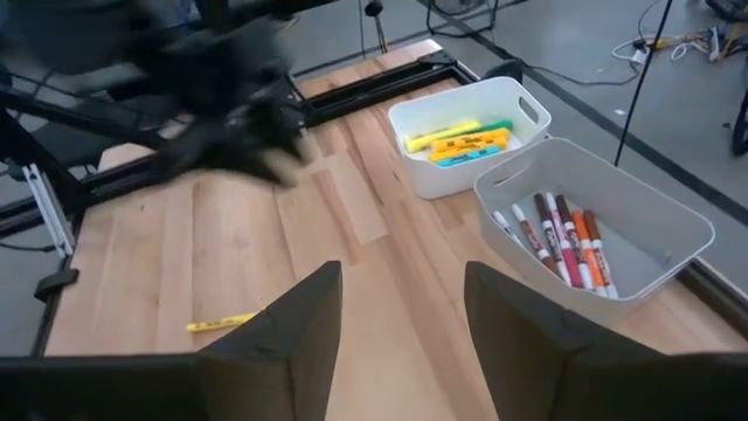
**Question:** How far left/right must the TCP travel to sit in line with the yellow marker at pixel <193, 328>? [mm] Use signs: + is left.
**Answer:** 226

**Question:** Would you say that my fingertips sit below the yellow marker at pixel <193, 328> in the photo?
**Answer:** no

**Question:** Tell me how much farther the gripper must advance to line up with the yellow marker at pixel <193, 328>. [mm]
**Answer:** 282

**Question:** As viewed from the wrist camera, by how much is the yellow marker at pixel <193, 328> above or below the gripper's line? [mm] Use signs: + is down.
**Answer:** 236

